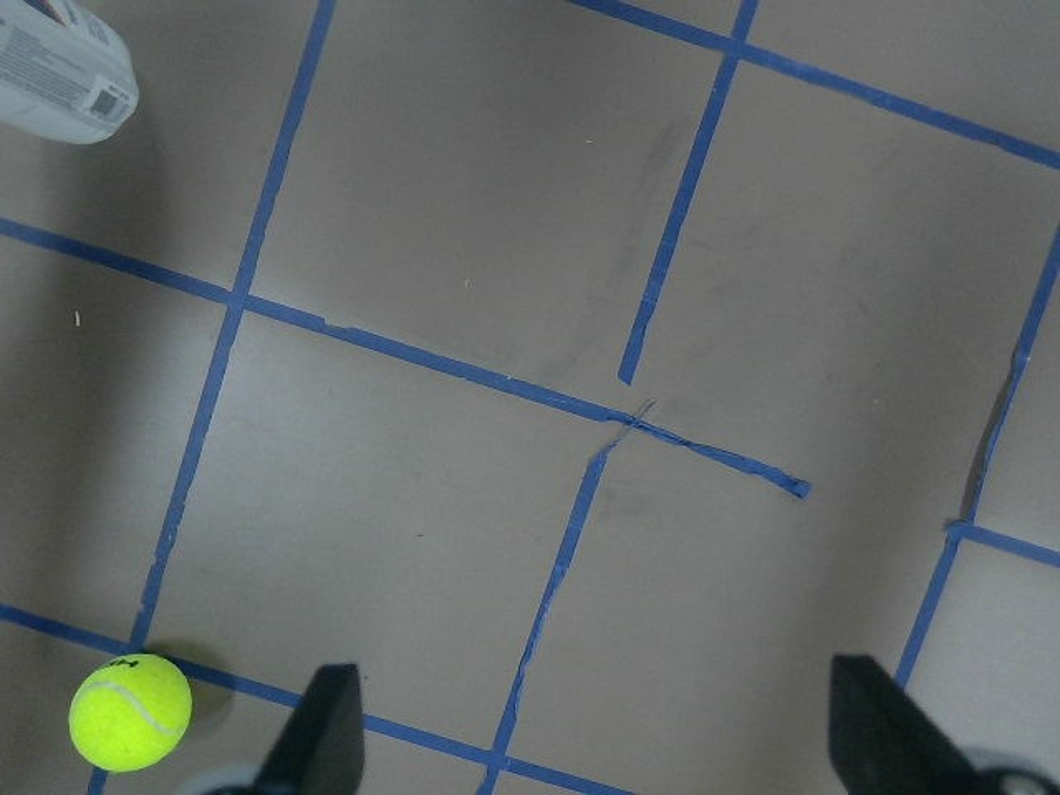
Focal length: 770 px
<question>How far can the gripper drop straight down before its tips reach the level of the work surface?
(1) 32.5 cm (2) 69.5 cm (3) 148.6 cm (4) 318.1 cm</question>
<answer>1</answer>
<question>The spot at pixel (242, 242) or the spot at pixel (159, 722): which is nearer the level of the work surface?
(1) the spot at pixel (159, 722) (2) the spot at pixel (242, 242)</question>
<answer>2</answer>
